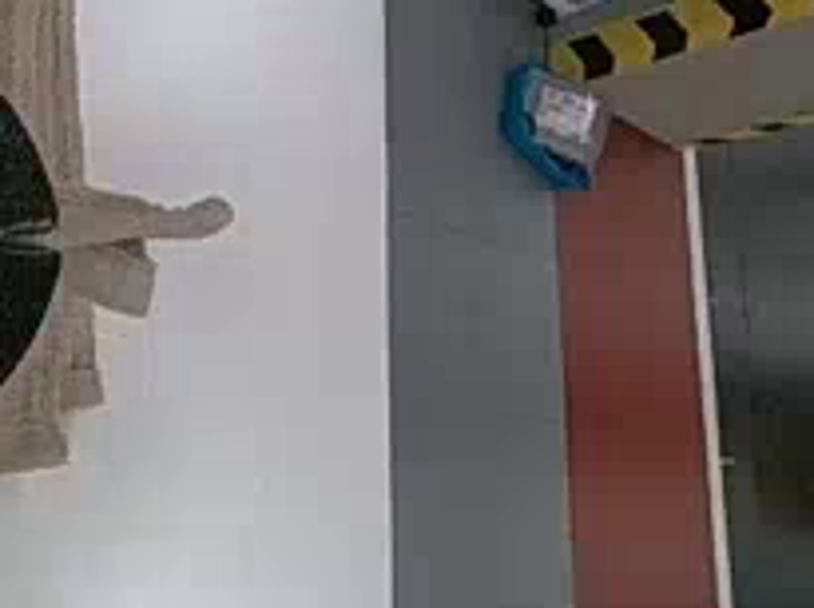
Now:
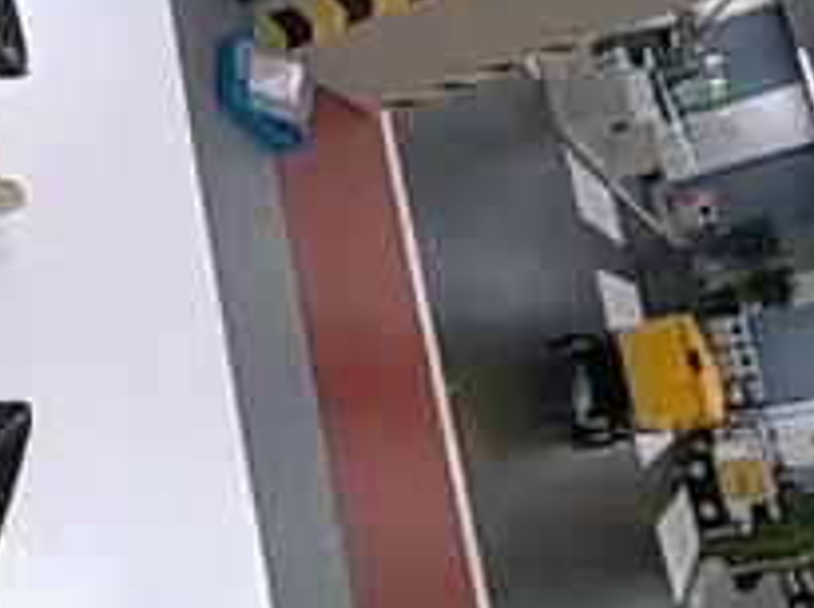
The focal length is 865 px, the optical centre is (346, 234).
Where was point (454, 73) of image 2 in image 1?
[779, 114]
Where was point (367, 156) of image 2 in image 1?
[664, 197]
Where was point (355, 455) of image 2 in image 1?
[604, 524]
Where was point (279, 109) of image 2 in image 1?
[565, 146]
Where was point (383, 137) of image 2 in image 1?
[685, 176]
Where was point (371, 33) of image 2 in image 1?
[681, 68]
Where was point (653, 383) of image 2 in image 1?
out of view
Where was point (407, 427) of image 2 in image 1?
[668, 499]
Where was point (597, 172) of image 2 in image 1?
out of view
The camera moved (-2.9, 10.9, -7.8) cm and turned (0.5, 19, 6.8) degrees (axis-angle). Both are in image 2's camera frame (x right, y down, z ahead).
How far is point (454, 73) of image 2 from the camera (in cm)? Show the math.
In image 1: (779, 114)
Lens distortion: small
Corrected for the turn = (779, 114) rotated by (-0.5, -19, -6.8) degrees = (447, 103)
Shift in y = 103 - 73 = 30 px
Pixels from centre = 103 - 234 = -131 px
Depth = (focal length × move down - pixels from centre × move ahead) / shift = (865 × 10.9 - (-131) × (-7.8)) / 30 = (9428.5 - 1021.8) / 30 = 8406.7 / 30 = 280.2 cm
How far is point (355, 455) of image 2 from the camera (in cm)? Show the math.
In image 1: (604, 524)
Lens distortion: small
Corrected for the turn = (604, 524) rotated by (-0.5, -19, -6.8) degrees = (342, 504)
Shift in y = 504 - 455 = 49 px
Pixels from centre = 504 - 234 = 270 px
Depth = (focal length × move down - pixels from centre × move ahead) / shift = (865 × 10.9 - 270 × (-7.8)) / 49 = (9428.5 - (-2106)) / 49 = 11534.5 / 49 = 235.4 cm
